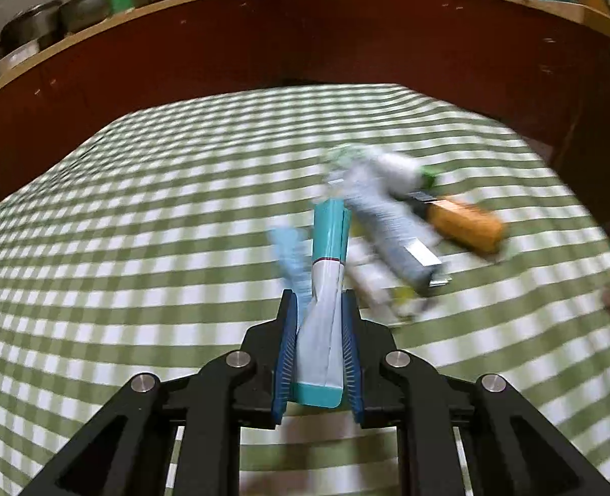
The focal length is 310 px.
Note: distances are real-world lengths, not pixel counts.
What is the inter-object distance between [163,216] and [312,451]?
0.216m

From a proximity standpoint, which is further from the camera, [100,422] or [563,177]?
[563,177]

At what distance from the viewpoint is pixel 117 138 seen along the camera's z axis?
41.9 cm

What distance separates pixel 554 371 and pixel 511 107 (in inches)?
68.42

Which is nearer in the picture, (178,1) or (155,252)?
(155,252)

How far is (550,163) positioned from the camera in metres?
0.503

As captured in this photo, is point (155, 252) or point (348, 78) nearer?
point (155, 252)

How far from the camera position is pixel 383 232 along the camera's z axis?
178 mm

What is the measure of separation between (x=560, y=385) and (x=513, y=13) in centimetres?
167.3

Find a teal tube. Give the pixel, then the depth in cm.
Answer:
[326,296], 11.9 cm

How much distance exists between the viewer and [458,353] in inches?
5.90

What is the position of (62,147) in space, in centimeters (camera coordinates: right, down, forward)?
(-93.1, -35.5, 87.3)

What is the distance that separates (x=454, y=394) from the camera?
0.228ft

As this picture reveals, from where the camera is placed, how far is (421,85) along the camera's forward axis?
150.1 centimetres

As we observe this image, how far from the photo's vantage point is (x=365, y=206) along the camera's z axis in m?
0.189

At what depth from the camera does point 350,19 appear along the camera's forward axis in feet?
4.585

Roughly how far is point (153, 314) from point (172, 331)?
22 millimetres

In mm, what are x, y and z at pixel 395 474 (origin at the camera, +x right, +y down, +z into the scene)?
(40, 108, 114)
